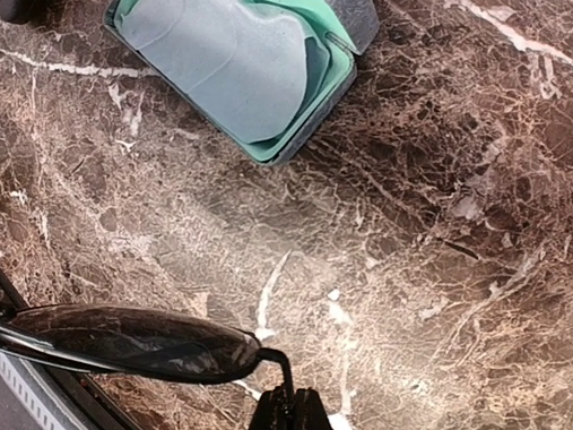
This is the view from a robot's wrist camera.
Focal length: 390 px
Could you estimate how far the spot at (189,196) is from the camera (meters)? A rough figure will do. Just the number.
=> 0.21
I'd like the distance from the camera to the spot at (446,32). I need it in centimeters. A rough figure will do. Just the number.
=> 16
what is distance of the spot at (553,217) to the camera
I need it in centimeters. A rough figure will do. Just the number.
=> 15
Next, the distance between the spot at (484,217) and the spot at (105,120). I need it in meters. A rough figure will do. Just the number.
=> 0.23
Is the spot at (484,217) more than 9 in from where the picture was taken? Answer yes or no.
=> No.
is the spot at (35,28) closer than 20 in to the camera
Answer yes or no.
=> Yes.
